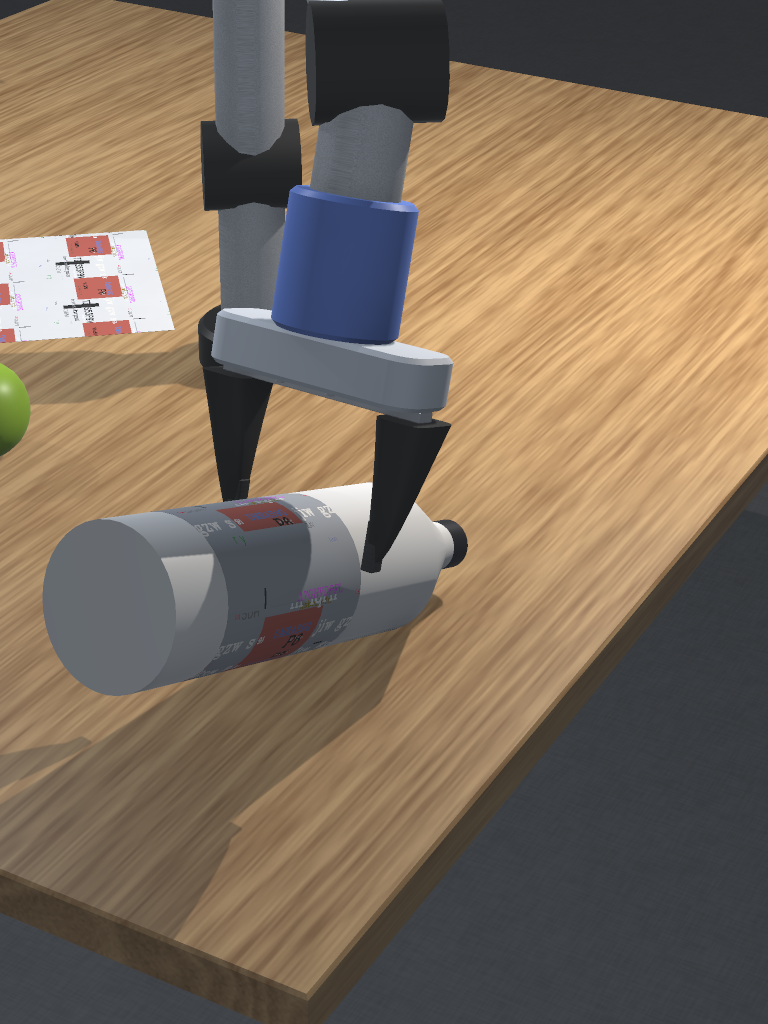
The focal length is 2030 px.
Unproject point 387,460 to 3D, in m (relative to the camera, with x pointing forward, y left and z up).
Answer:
(1.070, -0.002, 0.027)

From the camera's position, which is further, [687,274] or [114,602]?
[687,274]

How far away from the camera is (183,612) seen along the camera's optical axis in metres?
0.980

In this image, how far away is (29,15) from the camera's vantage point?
7.620 ft

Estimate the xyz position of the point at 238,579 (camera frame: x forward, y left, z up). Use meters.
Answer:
(1.016, 0.073, -0.034)

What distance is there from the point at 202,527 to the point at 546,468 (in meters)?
0.431

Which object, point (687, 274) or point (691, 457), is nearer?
point (691, 457)

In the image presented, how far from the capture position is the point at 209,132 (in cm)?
143.3

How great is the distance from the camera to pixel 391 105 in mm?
1051

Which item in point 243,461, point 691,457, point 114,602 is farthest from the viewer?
point 691,457

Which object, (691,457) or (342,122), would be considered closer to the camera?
(342,122)

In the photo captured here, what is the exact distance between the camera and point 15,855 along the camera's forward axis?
1.033m

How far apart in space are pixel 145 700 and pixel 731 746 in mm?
1495

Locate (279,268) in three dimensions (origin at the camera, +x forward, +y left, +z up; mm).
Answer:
(1083, 56, 130)

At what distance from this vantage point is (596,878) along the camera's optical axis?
7.553 ft

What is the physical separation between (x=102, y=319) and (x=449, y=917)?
926mm

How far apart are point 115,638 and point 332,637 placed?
15.2cm

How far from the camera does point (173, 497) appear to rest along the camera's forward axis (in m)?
1.356

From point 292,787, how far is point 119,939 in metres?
0.135

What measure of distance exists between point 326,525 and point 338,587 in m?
0.035

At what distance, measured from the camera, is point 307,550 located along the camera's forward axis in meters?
1.068

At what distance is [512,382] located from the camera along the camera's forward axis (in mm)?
1514

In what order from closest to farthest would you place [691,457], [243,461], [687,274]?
[243,461] → [691,457] → [687,274]
